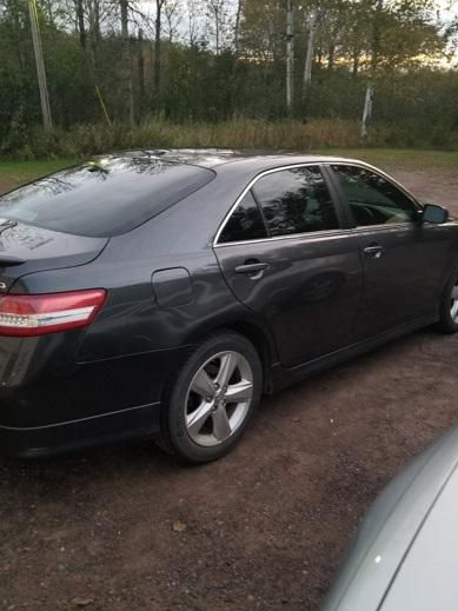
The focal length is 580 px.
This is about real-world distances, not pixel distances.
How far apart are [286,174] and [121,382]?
5.42ft

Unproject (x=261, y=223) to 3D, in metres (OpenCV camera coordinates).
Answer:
(0.18, -0.46, 3.18)

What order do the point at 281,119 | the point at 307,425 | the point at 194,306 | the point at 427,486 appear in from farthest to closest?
the point at 281,119 > the point at 307,425 > the point at 194,306 > the point at 427,486

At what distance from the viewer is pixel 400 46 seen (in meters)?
22.9

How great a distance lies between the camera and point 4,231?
278cm

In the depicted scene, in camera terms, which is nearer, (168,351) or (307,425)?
(168,351)

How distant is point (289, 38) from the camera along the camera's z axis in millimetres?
24739

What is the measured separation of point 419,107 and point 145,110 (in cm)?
1375

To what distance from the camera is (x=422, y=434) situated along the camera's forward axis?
11.0ft

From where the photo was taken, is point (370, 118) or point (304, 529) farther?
point (370, 118)

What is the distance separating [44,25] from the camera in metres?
24.6

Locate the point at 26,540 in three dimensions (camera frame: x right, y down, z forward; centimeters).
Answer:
(-86, 100, 248)

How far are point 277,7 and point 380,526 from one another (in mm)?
36080

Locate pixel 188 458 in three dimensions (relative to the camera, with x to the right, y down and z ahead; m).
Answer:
(-0.20, 0.77, 2.90)

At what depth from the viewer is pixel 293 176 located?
3481 mm

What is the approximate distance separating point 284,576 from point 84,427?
1026 mm

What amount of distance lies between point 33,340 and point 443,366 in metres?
3.10

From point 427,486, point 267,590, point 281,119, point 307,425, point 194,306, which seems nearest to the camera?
point 427,486

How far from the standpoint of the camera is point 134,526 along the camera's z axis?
257 cm

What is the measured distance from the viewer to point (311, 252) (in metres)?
3.35

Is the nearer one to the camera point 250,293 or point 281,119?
point 250,293

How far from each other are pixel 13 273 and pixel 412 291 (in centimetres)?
287

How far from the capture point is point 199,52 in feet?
103
